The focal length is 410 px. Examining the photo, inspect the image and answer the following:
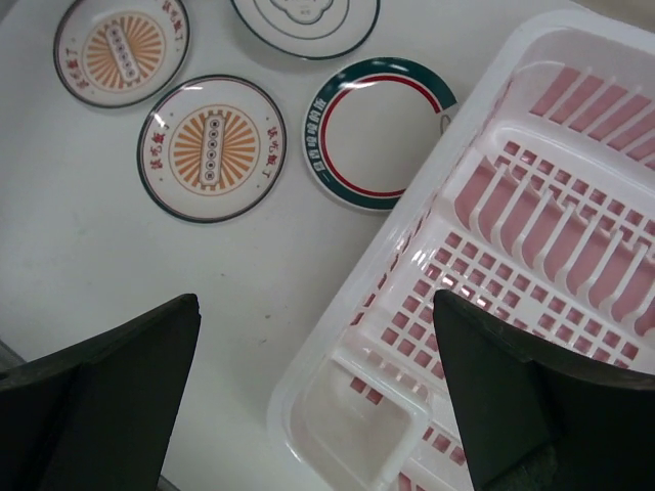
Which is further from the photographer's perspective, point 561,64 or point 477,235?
point 477,235

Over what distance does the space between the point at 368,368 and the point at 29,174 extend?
48.2cm

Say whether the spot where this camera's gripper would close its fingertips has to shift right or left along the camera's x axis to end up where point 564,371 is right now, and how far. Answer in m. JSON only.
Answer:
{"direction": "right", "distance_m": 0.047}

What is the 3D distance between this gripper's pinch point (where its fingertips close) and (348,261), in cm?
29.4

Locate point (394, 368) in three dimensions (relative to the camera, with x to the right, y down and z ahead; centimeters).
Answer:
(6.5, 12.0, 40.3)

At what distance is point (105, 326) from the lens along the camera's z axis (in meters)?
0.461

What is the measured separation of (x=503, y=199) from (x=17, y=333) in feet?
1.830

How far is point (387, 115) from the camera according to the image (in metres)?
0.455

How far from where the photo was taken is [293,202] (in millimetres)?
457

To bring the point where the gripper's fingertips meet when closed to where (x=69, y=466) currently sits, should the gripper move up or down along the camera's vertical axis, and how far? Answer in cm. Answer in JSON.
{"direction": "down", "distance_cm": 2.3}

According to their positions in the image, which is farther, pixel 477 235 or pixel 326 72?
pixel 326 72

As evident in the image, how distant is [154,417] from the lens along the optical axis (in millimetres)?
111

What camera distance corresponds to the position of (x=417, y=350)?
0.407 m

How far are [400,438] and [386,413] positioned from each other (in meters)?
0.071

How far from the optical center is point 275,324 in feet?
1.447

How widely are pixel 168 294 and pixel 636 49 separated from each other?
1.583ft

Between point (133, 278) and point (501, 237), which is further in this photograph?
point (133, 278)

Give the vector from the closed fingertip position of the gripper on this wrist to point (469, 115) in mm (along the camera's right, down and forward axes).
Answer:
(109, -118, 150)

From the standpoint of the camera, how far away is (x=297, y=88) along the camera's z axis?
476mm

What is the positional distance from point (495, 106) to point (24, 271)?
548 millimetres

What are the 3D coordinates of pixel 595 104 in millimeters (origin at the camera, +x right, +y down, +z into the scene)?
(237, -128, 356)

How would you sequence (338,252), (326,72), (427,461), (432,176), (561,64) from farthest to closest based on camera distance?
(326,72)
(338,252)
(427,461)
(561,64)
(432,176)

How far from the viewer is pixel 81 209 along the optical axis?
1.589ft

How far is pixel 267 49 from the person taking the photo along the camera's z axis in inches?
19.20

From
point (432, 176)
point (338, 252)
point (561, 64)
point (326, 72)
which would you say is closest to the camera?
point (432, 176)

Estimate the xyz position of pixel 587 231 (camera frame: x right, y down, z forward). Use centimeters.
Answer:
(24.3, -1.6, 37.6)

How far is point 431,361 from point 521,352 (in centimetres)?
33.7
